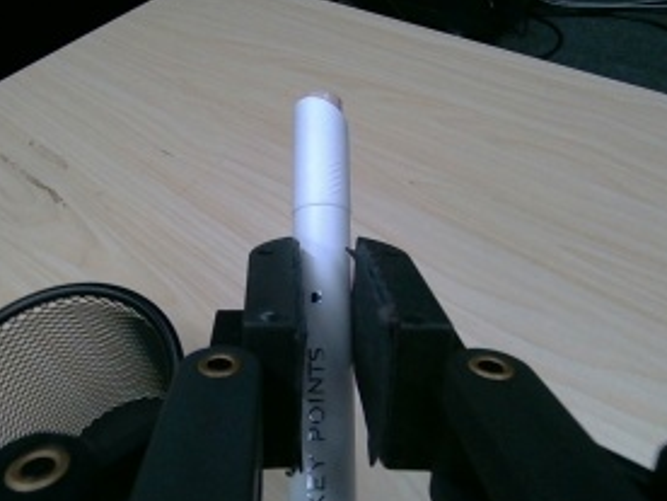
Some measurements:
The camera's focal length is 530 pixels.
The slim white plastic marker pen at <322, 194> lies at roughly 4.4 in from the camera.
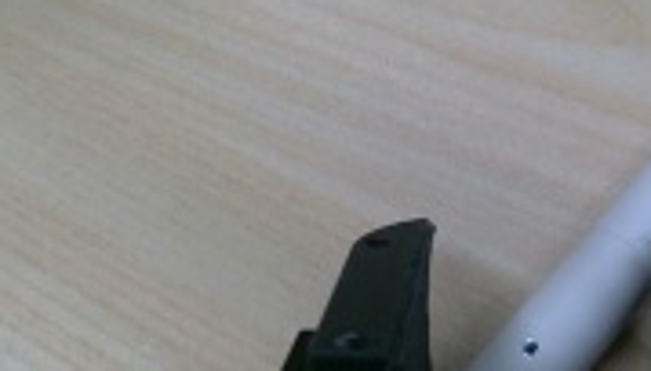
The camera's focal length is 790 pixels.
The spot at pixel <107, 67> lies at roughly 5.8 in from the camera.
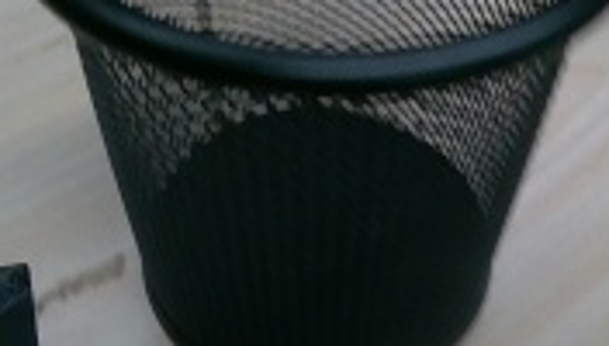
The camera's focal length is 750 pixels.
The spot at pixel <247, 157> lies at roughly 4.6 in from the camera.
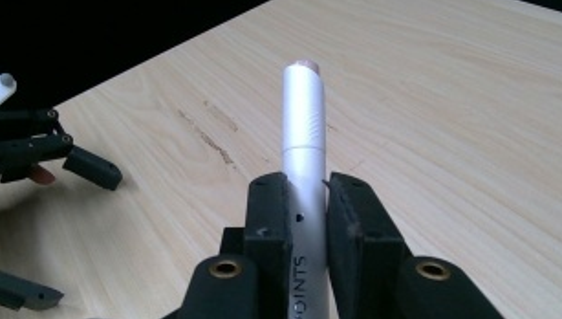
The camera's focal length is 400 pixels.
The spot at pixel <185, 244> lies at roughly 10.4 in from the camera.
